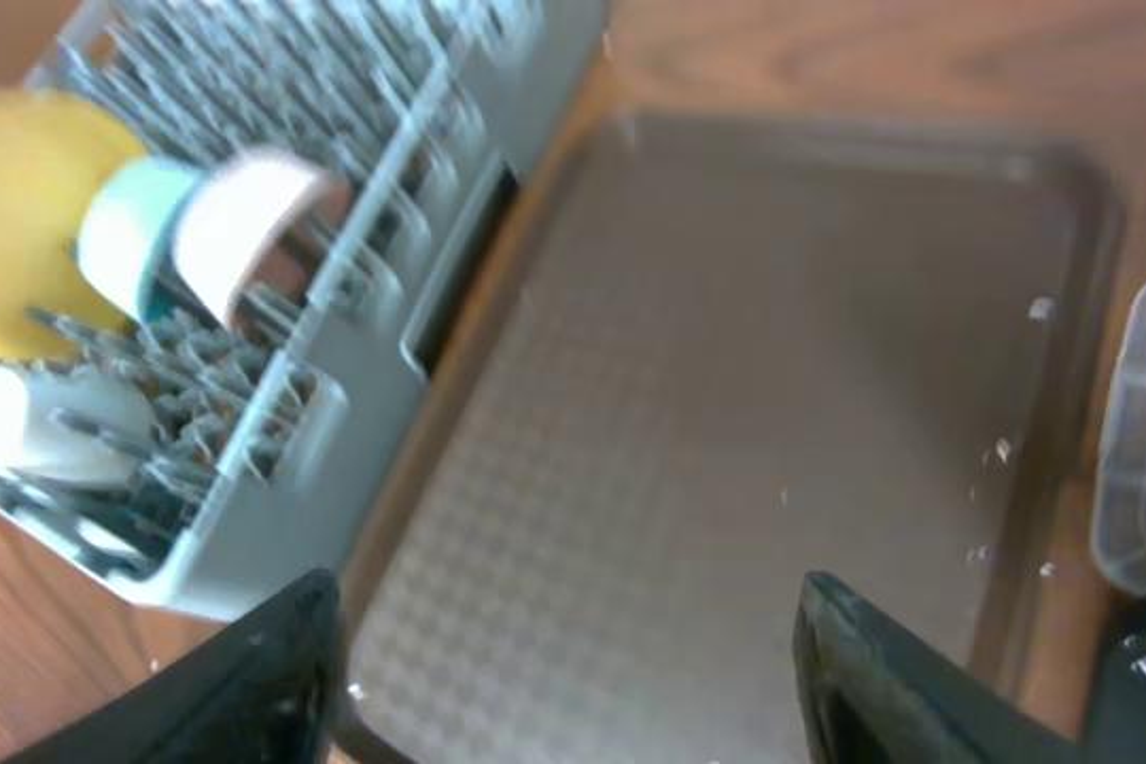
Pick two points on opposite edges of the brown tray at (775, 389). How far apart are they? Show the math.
True size ~ 31.5 cm
Opposite edges: (426, 433), (1073, 460)
Apparent size = sqrt((1073 - 426)**2 + (460 - 433)**2) = 648 px
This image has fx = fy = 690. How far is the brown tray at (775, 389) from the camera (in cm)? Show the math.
Depth = focal length * true size / apparent size = 690 * 31.5 / 648 = 33.5 cm
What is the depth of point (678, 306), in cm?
38.0
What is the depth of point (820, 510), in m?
0.309
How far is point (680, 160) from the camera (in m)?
0.419
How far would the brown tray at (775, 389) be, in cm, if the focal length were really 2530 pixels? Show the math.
Depth = focal length * true size / apparent size = 2530 * 31.5 / 648 = 123.0 cm
